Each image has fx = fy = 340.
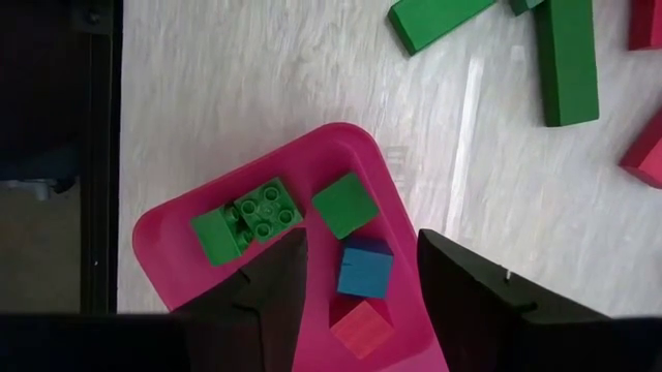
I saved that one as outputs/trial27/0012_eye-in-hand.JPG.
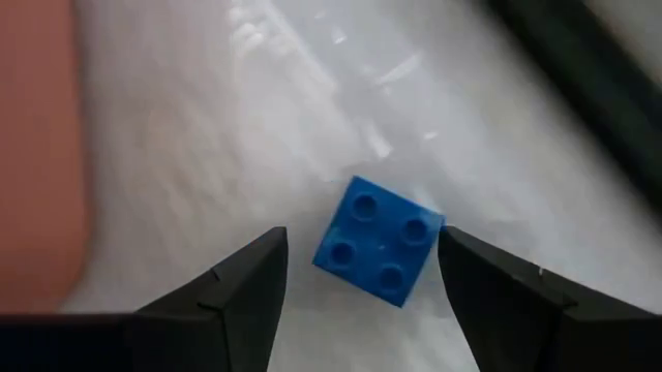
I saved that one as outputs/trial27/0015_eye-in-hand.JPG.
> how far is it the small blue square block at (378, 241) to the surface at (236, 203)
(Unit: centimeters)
5.8 centimeters
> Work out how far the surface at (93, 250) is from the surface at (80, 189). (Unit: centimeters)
2.5 centimeters
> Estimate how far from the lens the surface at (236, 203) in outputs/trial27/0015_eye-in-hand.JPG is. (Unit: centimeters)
12.9 centimeters
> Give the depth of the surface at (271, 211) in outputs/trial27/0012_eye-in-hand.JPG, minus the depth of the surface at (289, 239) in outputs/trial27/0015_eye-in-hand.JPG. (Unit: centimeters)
7.8 centimeters
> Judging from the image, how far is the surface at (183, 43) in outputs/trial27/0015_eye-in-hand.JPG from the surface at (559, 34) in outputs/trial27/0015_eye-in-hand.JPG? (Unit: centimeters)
13.4 centimeters
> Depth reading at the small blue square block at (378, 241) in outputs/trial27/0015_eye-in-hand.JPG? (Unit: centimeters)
10.2 centimeters
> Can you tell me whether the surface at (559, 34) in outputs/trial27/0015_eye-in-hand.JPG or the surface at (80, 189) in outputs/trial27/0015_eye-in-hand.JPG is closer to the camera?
the surface at (559, 34) in outputs/trial27/0015_eye-in-hand.JPG
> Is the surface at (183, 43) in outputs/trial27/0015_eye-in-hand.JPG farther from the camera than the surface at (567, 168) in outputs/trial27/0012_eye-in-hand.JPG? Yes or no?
no
